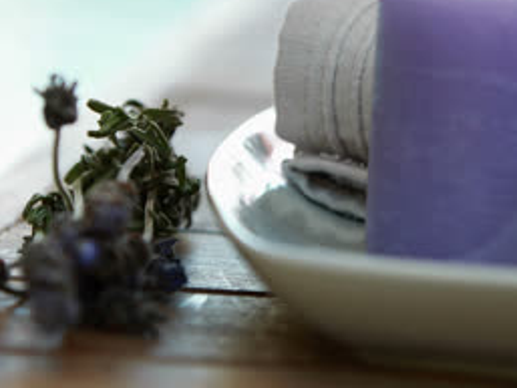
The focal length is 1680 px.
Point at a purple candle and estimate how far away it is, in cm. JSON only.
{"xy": [499, 101], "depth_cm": 40.0}
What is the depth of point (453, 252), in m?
0.409
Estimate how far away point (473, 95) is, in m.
0.401
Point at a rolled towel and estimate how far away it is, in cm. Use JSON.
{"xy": [326, 71], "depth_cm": 52.7}
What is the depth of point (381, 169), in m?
0.422
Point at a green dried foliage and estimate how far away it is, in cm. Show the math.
Pixel: (147, 173)
Endpoints: (27, 206), (184, 157)
Size in the image = sqrt((184 - 27)^2 + (206 - 157)^2) = 164 px
Actual size ≈ 4.9 cm
Distance from the camera = focal length * actual size / size in the image = 1680 * 4.9 / 164 = 50.2 cm
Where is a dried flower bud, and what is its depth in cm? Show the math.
Pixel: (53, 282)
Endpoints: (49, 236), (57, 330)
Size in the image = sqrt((57 - 49)^2 + (330 - 236)^2) = 94 px
Actual size ≈ 2.2 cm
Distance from the camera = focal length * actual size / size in the image = 1680 * 2.2 / 94 = 39.3 cm
